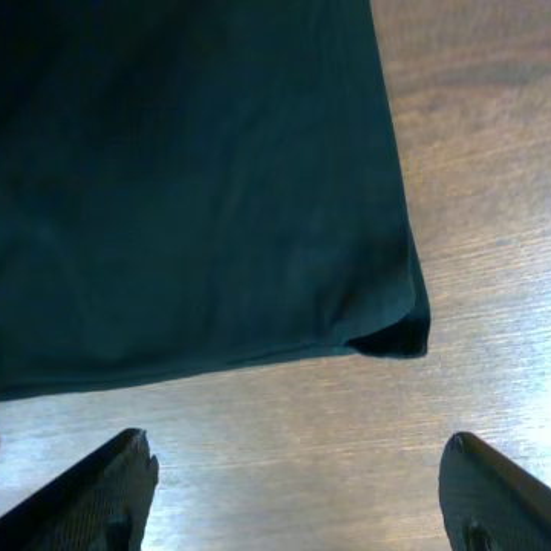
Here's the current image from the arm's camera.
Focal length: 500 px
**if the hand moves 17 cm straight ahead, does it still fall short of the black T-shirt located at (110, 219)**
yes

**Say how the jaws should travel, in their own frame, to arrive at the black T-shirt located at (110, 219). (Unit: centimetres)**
left 11 cm, then down 2 cm, then forward 21 cm

